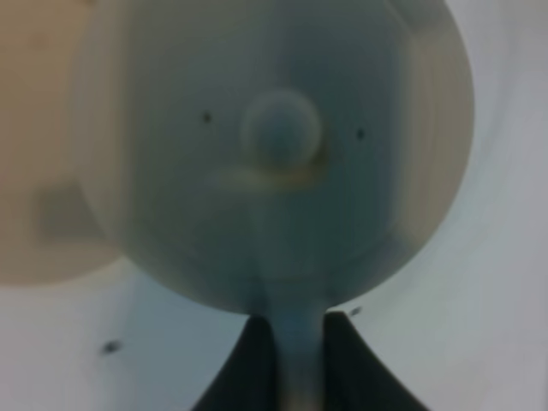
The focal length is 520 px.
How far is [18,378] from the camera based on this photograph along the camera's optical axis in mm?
235

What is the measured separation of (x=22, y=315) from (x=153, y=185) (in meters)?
0.11

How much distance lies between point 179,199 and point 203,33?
51 millimetres

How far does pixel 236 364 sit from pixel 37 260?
0.16 metres

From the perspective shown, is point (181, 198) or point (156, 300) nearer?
point (181, 198)

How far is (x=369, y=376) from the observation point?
0.286 feet

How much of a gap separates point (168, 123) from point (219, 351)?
17.0 cm

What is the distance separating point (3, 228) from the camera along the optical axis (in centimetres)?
21.3

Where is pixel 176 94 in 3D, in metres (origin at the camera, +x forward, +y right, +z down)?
(0.160, -0.030, -0.034)

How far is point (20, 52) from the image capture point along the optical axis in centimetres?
19.8

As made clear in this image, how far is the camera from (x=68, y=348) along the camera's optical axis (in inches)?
9.62

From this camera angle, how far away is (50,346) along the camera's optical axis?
9.40 inches

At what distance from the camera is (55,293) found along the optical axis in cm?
23.1

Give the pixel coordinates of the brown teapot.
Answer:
[274, 171]

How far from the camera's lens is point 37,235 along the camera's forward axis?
0.22 metres

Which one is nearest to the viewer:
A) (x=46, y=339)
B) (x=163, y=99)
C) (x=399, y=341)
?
(x=163, y=99)

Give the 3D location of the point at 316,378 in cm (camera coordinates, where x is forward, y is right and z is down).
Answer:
(10.9, 0.8, 3.6)

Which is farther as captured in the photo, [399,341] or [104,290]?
[399,341]
